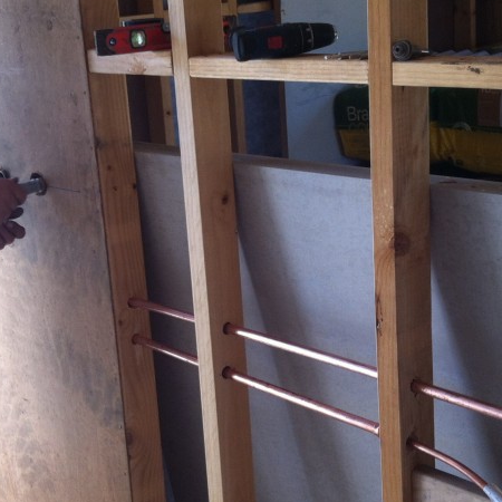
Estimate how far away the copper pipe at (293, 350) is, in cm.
165.4
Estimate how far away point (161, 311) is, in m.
2.008
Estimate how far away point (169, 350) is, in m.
2.055
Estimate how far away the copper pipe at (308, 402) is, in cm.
168.3
